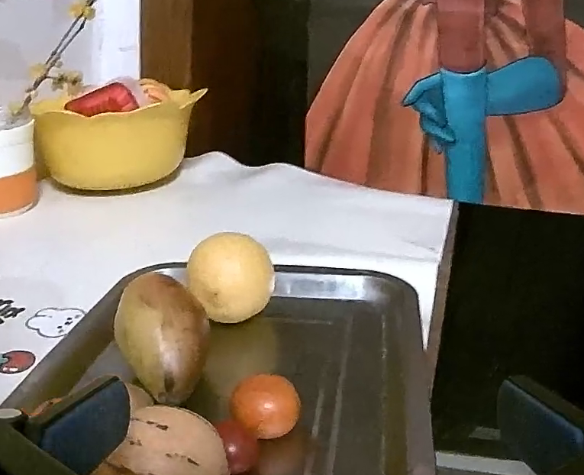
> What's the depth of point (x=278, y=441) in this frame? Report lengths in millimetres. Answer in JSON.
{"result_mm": 253}
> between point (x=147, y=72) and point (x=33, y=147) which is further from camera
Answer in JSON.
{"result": "point (x=147, y=72)"}
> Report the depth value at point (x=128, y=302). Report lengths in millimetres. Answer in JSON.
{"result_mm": 289}
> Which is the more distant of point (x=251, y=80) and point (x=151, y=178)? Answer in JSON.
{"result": "point (x=251, y=80)"}
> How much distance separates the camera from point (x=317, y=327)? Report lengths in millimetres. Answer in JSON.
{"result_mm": 356}
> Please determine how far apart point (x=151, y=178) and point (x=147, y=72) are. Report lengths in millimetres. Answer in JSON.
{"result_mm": 207}
